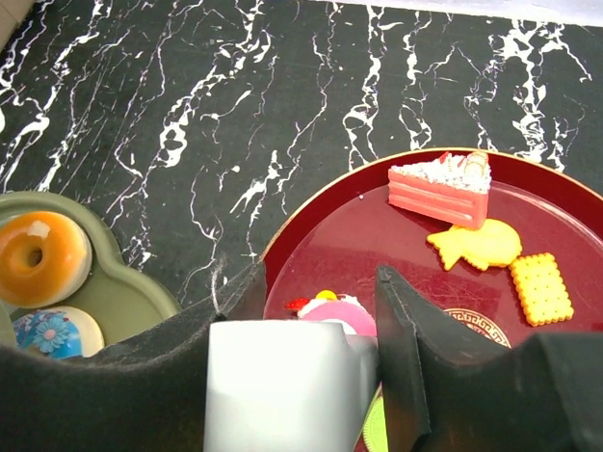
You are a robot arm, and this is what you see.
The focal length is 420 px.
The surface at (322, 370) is 21 cm above the table.
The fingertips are 15 cm off the table.
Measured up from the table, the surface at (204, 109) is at 0 cm.
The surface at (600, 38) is 0 cm above the table.
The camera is 30 cm above the table.
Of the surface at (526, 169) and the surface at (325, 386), the surface at (325, 386) is higher.
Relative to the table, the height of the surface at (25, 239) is 4 cm.
